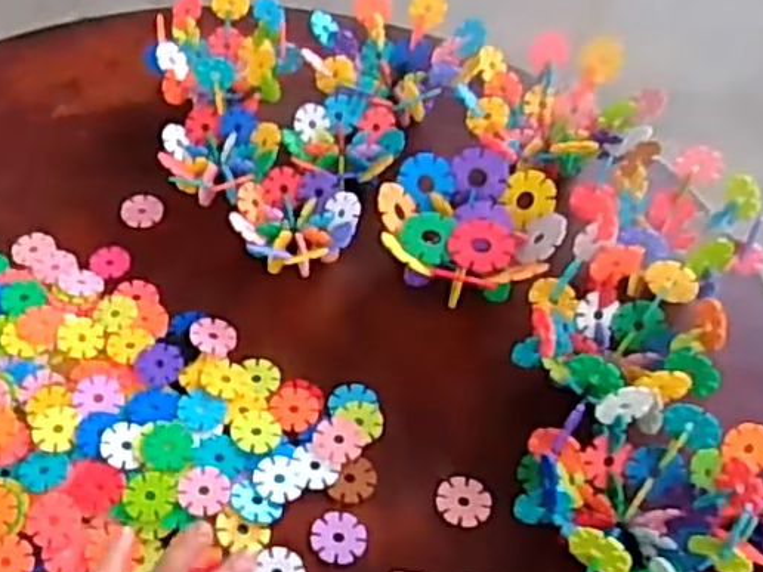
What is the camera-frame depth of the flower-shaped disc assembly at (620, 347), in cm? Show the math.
Opposite edges: (513, 349), (722, 349)
Physical size parallel to the image plane ≈ 13.1 cm
Apparent size = 722 - 513 = 209 px
Focal length ≈ 920 px
Depth = focal length × physical size / apparent size = 920 × 13.1 / 209 = 57.7 cm
